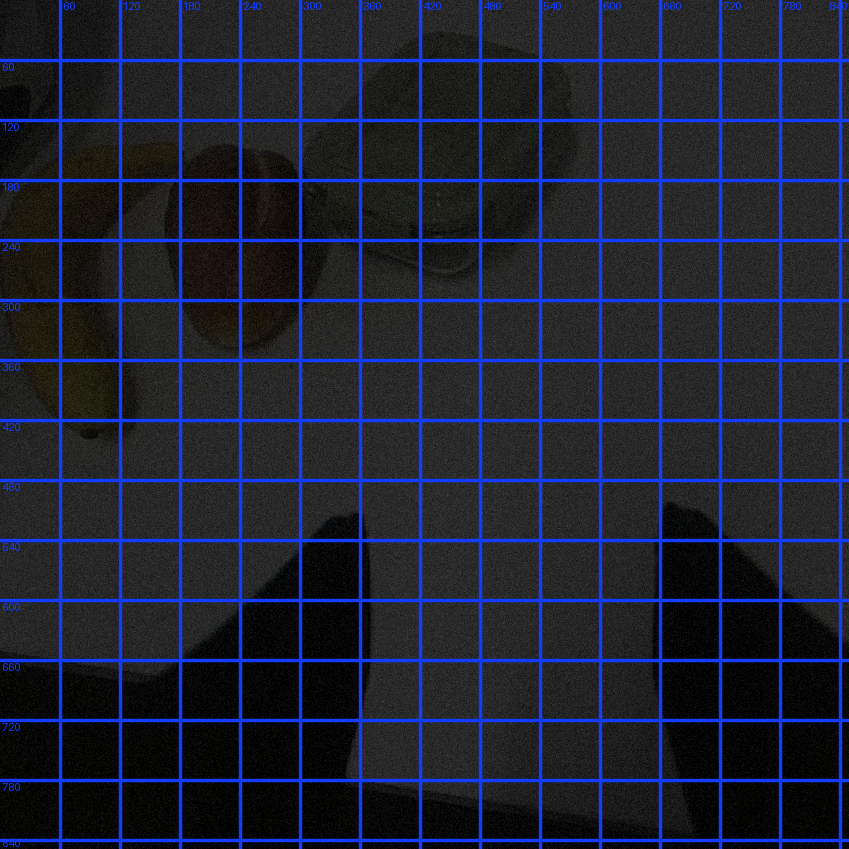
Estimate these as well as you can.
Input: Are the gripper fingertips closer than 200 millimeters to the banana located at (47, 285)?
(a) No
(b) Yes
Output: (a)
